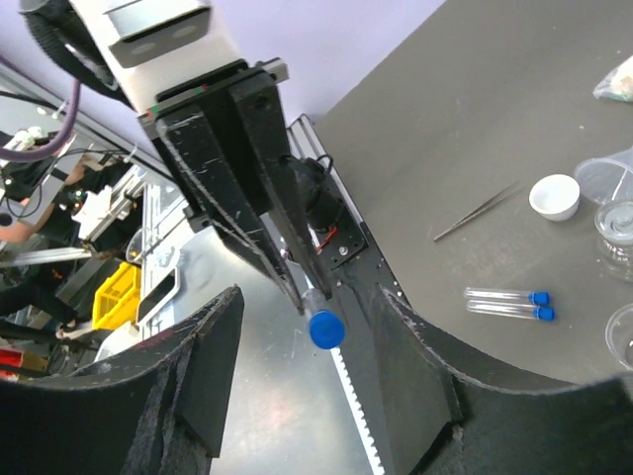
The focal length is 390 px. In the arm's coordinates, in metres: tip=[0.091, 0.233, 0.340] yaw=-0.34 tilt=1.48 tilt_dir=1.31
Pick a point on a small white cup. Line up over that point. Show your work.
Small white cup: at (555, 195)
Where the gripper would land: (519, 412)
Gap right in the picture ≈ 0.097 m
Gap up in the picture ≈ 0.199 m
Picture right, in the arm's axes = (cos(yaw), sin(yaw)) = (cos(-0.34), sin(-0.34)) = (0.943, -0.333)
Picture up, in the arm's axes = (-sin(yaw), cos(yaw)) = (0.333, 0.943)
Move = gap right · picture right + gap up · picture up = 0.097 · (0.943, -0.333) + 0.199 · (0.333, 0.943) = (0.158, 0.155) m
New position = tip + move = (0.091, 0.233) + (0.158, 0.155) = (0.249, 0.388) m
Length of the move = √(0.158² + 0.155²) = 0.221 m
Lined up already (within 0.02 m)? 0.221 ≥ 0.02, so no
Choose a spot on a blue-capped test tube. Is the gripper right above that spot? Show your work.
Blue-capped test tube: at (519, 296)
Where the gripper would land: (519, 412)
Gap right in the picture ≈ 0.031 m
Gap up in the picture ≈ 0.114 m
Picture right, in the arm's axes = (cos(yaw), sin(yaw)) = (cos(-0.34), sin(-0.34)) = (0.943, -0.333)
Picture up, in the arm's axes = (-sin(yaw), cos(yaw)) = (0.333, 0.943)
Move = gap right · picture right + gap up · picture up = 0.031 · (0.943, -0.333) + 0.114 · (0.333, 0.943) = (0.067, 0.097) m
New position = tip + move = (0.091, 0.233) + (0.067, 0.097) = (0.158, 0.330) m
Length of the move = √(0.067² + 0.097²) = 0.118 m
Lined up (within 0.02 m)? 0.118 ≥ 0.02, so no
